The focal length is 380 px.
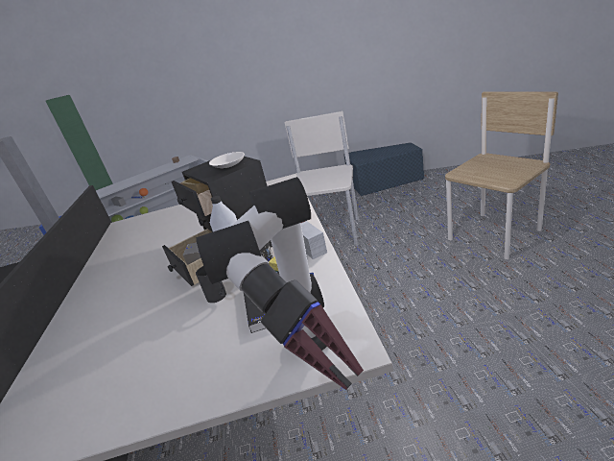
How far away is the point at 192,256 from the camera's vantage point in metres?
1.457

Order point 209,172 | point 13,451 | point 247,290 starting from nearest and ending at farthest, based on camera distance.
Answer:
1. point 247,290
2. point 13,451
3. point 209,172

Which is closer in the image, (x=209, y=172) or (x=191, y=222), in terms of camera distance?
(x=209, y=172)

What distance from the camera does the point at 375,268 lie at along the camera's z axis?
2449 mm

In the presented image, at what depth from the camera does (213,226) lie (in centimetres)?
126.6

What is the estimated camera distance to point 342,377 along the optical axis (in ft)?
2.001

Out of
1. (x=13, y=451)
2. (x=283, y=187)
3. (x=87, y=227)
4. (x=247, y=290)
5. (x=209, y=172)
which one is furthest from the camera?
(x=87, y=227)

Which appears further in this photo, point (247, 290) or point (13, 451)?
point (13, 451)

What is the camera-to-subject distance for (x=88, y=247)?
1.811 metres

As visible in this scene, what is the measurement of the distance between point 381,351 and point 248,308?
425mm

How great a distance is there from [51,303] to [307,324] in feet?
4.092

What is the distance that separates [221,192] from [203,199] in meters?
0.063

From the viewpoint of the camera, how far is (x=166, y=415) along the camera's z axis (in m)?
0.930

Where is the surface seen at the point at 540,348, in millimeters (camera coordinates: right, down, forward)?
(1030, 518, 1696)

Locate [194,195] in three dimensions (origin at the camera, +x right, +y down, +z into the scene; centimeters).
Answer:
(-37.9, -11.8, 129.2)

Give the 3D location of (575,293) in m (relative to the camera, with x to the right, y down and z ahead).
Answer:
(1.344, 0.315, 1.928)

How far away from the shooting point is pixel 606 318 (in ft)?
5.773

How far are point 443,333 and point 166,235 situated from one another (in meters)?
1.420

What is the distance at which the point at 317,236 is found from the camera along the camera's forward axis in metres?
1.362

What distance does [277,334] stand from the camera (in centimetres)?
64.6

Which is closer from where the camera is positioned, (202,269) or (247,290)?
(247,290)

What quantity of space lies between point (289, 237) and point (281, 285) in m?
0.159

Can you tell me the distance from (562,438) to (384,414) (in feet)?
2.056
